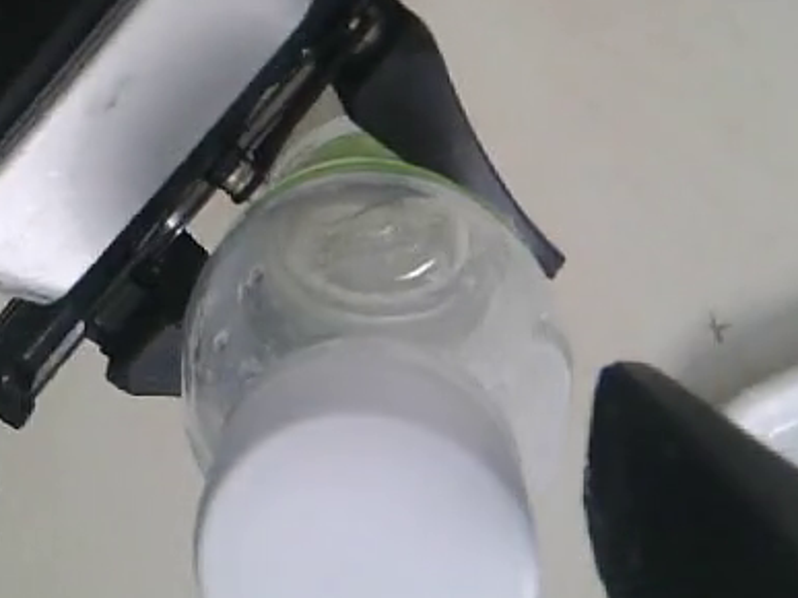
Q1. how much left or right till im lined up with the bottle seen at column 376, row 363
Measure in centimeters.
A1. Approximately 1.0 cm to the right.

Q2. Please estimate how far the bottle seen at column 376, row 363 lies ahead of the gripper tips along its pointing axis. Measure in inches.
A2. 0.3 in from the fingertips.

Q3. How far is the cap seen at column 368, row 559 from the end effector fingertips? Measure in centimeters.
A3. I estimate 1.5 cm.

